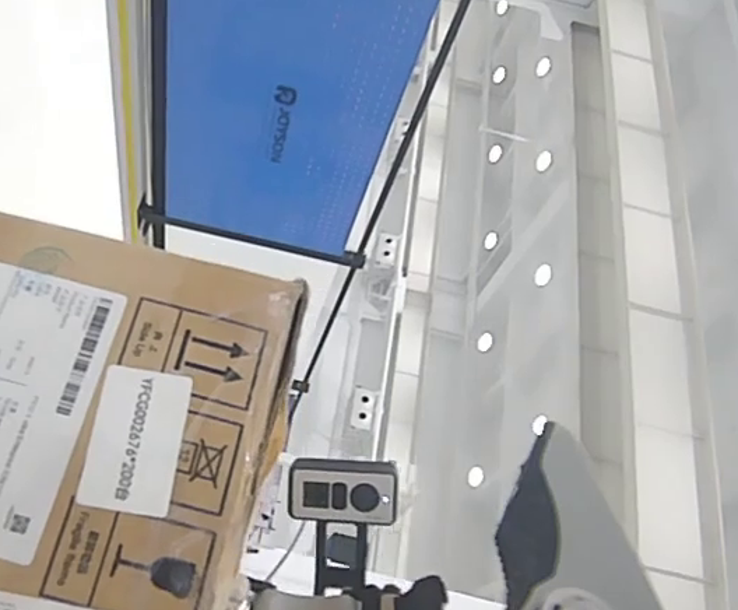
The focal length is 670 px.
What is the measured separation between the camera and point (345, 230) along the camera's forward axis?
10.715 feet

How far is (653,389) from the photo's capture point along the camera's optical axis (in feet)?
21.548

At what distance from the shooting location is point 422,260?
26.926 feet

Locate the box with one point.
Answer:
[25, 444]

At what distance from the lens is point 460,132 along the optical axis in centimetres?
881.2

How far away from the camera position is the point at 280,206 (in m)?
3.172

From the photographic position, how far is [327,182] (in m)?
3.045

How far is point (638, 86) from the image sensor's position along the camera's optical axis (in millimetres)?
7719

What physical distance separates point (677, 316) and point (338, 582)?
7095 mm

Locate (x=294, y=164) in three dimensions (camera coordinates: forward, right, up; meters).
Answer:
(2.974, -0.321, 0.600)

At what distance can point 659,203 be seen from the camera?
7.322 metres

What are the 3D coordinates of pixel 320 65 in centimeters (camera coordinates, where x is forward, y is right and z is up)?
(261.0, -18.5, 87.7)

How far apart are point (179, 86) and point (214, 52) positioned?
0.739 feet
